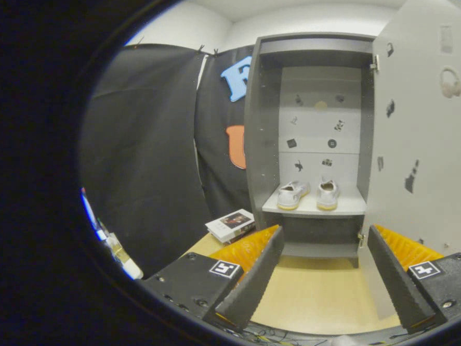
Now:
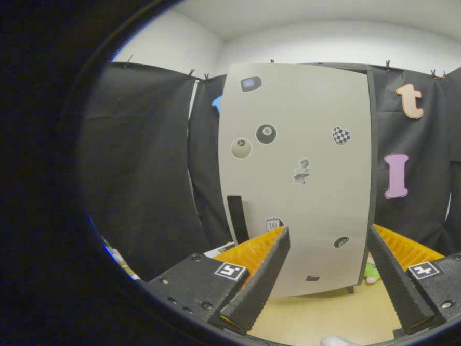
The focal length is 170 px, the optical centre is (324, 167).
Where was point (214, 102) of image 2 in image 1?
[223, 74]
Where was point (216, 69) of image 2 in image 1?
[225, 45]
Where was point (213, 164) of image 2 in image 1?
[220, 132]
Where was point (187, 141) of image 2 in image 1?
[194, 111]
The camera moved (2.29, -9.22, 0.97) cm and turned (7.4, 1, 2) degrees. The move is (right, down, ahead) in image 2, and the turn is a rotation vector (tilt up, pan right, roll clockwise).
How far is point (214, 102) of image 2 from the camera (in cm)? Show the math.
In image 1: (223, 74)
Lens distortion: too large to triangulate
Estimated depth ~ 95.9 cm
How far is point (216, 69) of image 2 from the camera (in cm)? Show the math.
In image 1: (225, 45)
Lens distortion: too large to triangulate
Estimated depth ~ 105.3 cm
